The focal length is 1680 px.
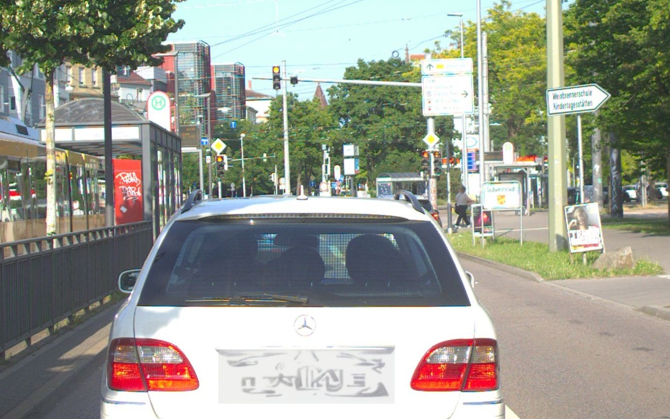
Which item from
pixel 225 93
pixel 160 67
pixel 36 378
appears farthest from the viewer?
pixel 225 93

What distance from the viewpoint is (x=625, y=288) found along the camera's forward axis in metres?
26.7

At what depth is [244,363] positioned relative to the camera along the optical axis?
646 centimetres

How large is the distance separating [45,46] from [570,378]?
847cm

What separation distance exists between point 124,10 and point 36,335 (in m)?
6.19

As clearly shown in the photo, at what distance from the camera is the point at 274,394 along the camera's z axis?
6695mm

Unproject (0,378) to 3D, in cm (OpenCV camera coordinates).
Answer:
(-249, 125, 1252)

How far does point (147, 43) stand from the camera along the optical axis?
1976cm

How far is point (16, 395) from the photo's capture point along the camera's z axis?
1167 cm

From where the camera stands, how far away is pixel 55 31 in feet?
62.9

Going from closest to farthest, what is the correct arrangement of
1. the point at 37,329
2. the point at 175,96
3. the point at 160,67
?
the point at 37,329 < the point at 160,67 < the point at 175,96

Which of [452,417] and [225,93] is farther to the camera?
[225,93]

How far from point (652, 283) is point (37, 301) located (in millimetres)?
14714

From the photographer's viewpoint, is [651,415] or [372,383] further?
[651,415]

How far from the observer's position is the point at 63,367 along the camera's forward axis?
535 inches

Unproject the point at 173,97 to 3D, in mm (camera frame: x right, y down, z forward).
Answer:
(-3643, -2505, 37918)

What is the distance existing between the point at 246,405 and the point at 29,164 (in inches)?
1114

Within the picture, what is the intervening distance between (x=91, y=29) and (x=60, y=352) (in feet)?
17.9

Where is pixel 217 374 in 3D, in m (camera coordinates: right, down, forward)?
(-0.46, 0.64, 6.57)

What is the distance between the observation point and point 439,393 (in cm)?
668

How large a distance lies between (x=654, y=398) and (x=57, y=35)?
9397 mm

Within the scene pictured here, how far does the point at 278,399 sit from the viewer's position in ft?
21.8

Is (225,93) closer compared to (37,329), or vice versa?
(37,329)
